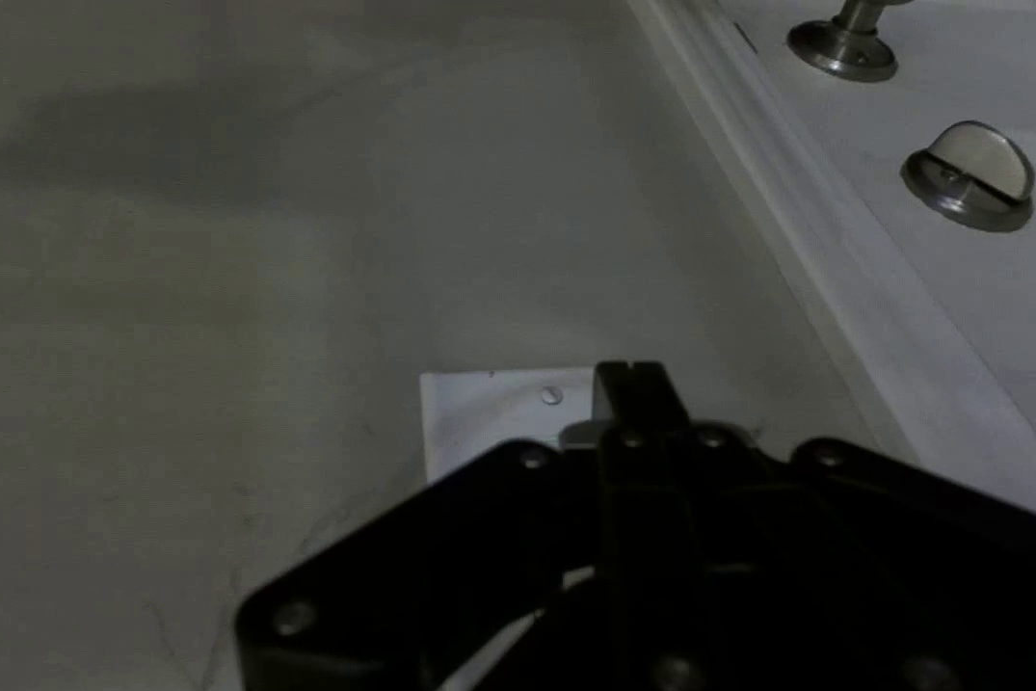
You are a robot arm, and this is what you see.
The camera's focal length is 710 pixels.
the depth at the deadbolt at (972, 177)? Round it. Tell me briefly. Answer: 35 centimetres from the camera.
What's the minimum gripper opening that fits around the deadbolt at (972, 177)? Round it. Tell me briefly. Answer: I'd estimate 6 centimetres.
